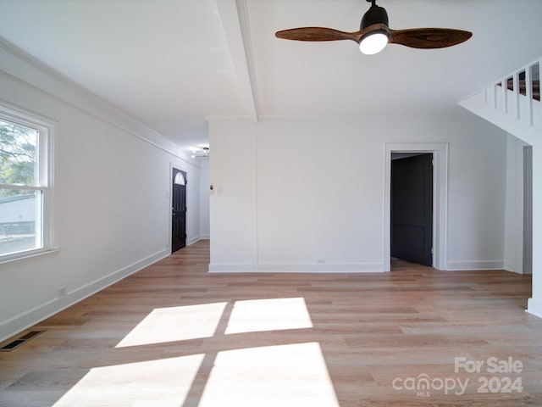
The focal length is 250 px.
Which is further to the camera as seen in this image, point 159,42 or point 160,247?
point 160,247

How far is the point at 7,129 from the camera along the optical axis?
238 cm

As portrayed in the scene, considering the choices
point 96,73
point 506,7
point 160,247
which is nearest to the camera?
point 506,7

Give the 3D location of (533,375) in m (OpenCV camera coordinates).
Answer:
(1.90, 1.24, 1.77)

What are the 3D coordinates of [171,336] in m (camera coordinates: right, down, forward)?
(-0.93, 1.24, 2.30)

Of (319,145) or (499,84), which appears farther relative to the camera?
(319,145)

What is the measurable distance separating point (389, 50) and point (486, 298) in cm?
325

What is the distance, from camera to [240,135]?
439 centimetres

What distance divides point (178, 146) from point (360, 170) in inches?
183

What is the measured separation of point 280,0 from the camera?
1842mm

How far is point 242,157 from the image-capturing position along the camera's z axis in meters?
4.40

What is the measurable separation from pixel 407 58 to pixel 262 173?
2.61 meters

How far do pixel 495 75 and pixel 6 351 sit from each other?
18.9ft

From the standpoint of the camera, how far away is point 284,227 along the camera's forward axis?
4.42 metres

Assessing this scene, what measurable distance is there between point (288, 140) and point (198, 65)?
2109 mm

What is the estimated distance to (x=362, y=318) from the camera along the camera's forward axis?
2.63 m

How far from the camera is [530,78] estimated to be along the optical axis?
2660mm

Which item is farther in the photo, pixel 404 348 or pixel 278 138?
pixel 278 138

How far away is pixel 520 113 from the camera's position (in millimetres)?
2889

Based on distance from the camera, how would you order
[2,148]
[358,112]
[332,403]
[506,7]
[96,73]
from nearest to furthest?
[332,403]
[506,7]
[2,148]
[96,73]
[358,112]

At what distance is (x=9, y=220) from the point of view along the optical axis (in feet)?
7.84

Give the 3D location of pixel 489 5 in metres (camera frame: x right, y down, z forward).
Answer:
(1.69, -1.53, 1.89)

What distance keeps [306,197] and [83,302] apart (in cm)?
354
